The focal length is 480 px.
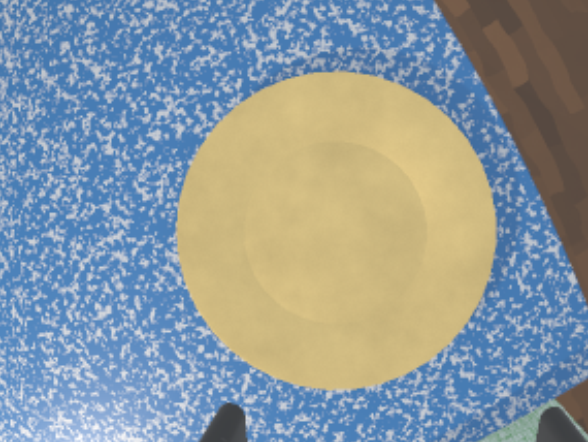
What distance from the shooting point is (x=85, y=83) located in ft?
1.40

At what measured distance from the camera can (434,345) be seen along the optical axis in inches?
15.19

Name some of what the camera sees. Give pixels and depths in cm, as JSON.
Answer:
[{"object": "plate", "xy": [337, 230], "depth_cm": 40.2}]

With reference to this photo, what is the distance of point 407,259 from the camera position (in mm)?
396

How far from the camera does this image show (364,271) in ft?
1.32

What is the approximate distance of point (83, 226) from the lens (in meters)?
0.43

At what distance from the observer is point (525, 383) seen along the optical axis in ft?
1.29

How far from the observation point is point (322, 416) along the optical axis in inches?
16.49

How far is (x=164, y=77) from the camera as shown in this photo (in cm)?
41.6

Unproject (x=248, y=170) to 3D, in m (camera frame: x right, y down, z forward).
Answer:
(-0.038, -0.042, 0.404)

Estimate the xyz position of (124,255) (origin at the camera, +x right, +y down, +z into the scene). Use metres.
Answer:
(-0.157, 0.028, 0.431)

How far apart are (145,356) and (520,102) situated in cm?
93.5
